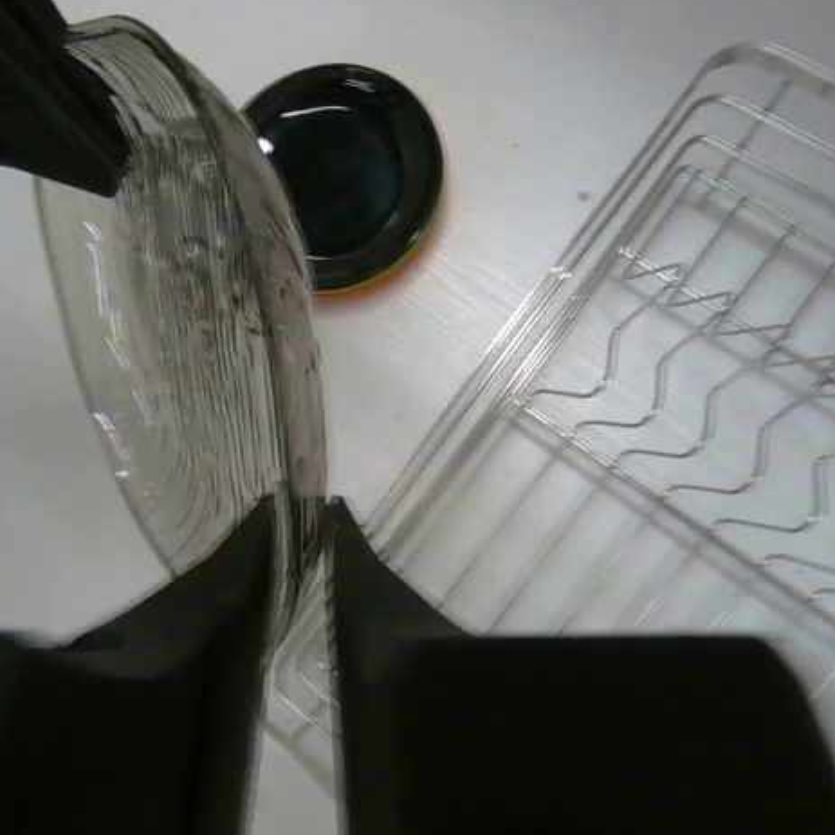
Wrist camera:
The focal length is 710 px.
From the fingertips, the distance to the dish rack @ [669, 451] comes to 33.5 cm.
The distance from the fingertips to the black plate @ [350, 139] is 37.5 cm.
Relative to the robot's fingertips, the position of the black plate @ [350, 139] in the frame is higher.
